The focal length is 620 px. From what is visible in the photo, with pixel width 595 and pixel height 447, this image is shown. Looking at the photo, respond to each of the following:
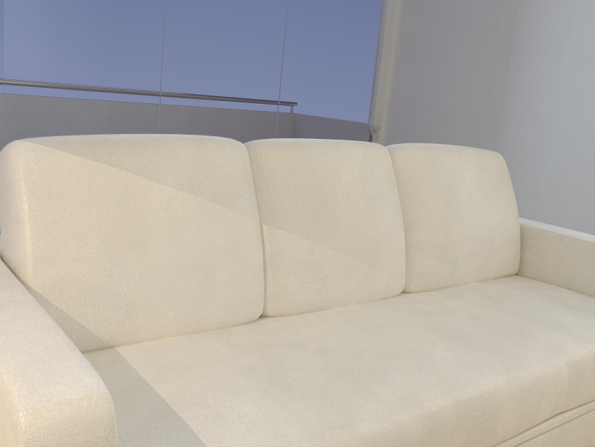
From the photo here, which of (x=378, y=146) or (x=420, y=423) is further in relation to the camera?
(x=378, y=146)

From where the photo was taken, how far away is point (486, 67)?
4644 mm

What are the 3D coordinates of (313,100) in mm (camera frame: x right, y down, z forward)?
(129, -985, 4980)

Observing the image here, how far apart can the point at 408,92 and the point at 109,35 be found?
2527 millimetres

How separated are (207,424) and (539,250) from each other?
5.59 ft

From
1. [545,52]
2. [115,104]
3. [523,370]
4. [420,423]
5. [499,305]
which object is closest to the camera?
[420,423]

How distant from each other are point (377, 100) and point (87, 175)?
4.23 metres

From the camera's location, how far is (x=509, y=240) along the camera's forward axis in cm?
239

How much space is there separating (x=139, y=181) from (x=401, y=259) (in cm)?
93

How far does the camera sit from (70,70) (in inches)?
148

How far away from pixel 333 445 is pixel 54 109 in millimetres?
3218

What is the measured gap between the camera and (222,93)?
445cm

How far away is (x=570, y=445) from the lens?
1786 millimetres

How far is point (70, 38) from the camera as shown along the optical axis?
12.2ft

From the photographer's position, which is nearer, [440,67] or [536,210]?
[536,210]

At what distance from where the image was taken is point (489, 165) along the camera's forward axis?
7.82 ft

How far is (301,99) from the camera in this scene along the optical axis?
4.90 meters

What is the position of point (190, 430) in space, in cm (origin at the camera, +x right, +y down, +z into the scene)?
(-19, 37, 112)

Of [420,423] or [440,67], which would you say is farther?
[440,67]

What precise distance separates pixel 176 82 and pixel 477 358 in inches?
126

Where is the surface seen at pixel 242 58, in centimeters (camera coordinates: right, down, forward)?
(-40, -120, 449)

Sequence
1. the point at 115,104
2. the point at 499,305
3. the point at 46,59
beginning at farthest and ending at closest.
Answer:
the point at 115,104 → the point at 46,59 → the point at 499,305

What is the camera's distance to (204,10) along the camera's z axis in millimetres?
4219
